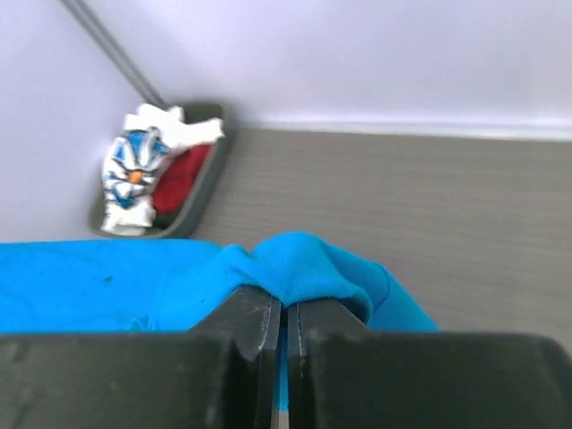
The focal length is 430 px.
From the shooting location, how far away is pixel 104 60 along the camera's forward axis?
0.917 m

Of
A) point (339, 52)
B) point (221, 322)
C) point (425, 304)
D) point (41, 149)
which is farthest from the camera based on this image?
point (41, 149)

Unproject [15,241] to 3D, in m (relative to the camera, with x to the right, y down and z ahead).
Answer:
(-0.505, 0.051, 0.806)

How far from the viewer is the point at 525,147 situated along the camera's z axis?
68.5cm

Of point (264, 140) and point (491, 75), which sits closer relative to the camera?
point (491, 75)

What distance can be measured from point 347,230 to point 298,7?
37.1 cm

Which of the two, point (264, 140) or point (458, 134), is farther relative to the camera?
point (264, 140)

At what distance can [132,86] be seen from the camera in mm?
987

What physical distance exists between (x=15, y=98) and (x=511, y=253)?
2.842 feet

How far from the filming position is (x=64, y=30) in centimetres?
82.9

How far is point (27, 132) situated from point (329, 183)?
56.9 centimetres

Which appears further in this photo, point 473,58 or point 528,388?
point 473,58

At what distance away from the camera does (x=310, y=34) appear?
0.713 metres

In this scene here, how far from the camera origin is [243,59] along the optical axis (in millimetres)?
822

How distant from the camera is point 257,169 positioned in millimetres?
883

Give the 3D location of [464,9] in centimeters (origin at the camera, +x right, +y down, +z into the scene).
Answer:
(24.7, -28.3, 57.9)

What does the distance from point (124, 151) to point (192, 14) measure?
303mm

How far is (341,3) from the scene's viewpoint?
64.0 centimetres

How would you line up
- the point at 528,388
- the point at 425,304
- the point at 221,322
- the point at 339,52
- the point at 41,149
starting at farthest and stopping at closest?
the point at 41,149 → the point at 339,52 → the point at 425,304 → the point at 221,322 → the point at 528,388

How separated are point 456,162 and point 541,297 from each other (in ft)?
0.845

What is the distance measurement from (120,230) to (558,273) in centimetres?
76.4

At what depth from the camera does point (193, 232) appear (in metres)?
0.854

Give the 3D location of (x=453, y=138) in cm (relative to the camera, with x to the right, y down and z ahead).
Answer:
(29.5, -13.3, 74.5)
